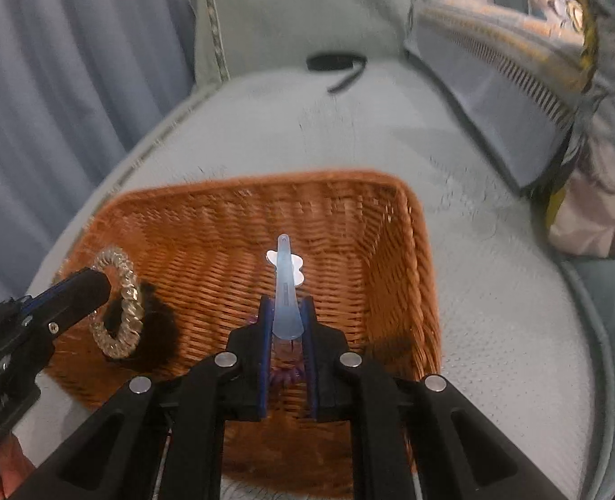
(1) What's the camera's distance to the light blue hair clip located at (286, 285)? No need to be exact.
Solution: 13 cm.
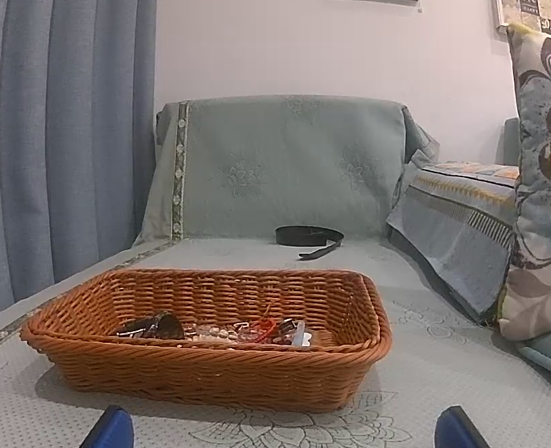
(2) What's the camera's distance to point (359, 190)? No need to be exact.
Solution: 120 cm.
